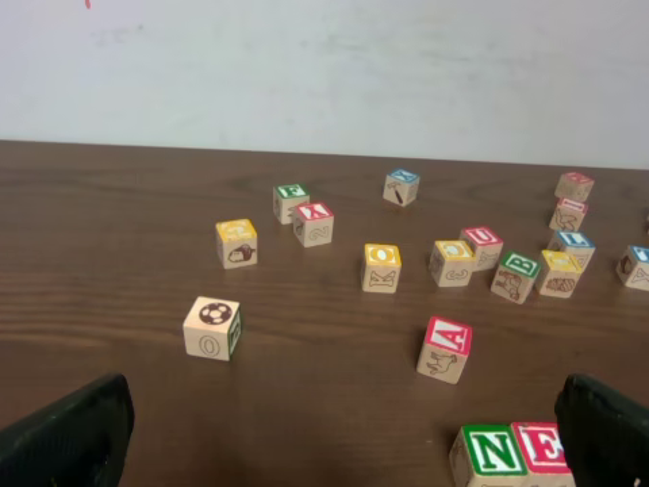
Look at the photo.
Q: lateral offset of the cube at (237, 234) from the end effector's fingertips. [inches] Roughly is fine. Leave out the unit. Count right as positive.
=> -3
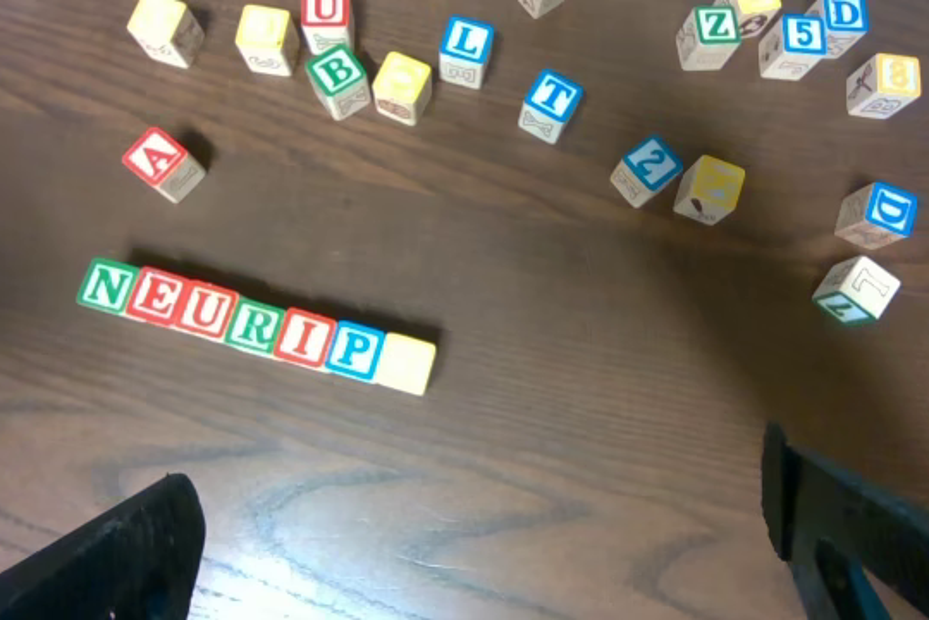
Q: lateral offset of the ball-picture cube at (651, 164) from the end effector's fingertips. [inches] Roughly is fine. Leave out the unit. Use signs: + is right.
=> +4
